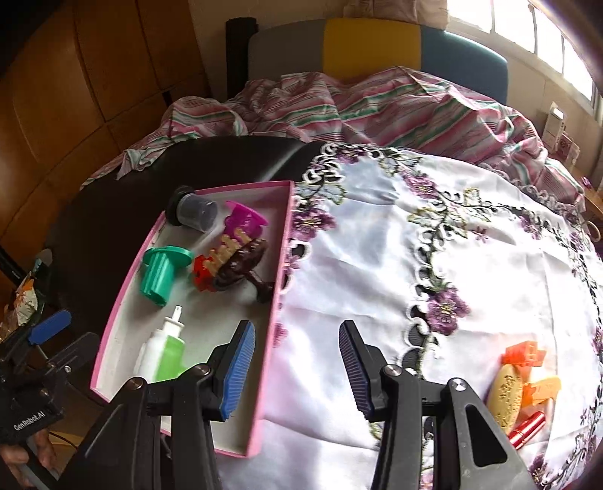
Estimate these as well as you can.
Depth check: which is nearer the camera, the grey cup at x=194, y=215 or the brown hair clip at x=241, y=264? Reply in plain English. It looks like the brown hair clip is nearer.
Compute the depth of the pink-rimmed white tray at x=128, y=279 in camera coordinates. Reply in plain English. 224 millimetres from the camera.
Is the green spool at x=160, y=271 less than 120 millimetres from the camera? No.
how far between the spot at pixel x=441, y=158 and the green spool at x=160, y=271
Reply in plain English. Close to 482 millimetres.
Pick the nearer of the white embroidered tablecloth at x=415, y=245 and the spot at pixel x=346, y=67. Reply in plain English. Going with the white embroidered tablecloth at x=415, y=245.
Which is farther from the spot the photo was taken from, the spot at pixel x=191, y=325 or the spot at pixel x=462, y=101? Reply in plain English. My answer is the spot at pixel x=462, y=101.
What's the distance between the white embroidered tablecloth at x=415, y=245 and the pink-rimmed white tray at x=128, y=279? Reply in plain English. Best guess: 344 millimetres.
Report the depth difference of the spot at pixel x=464, y=108 with respect to the spot at pixel x=358, y=427. Reply in plain English. Around 187 millimetres deeper.
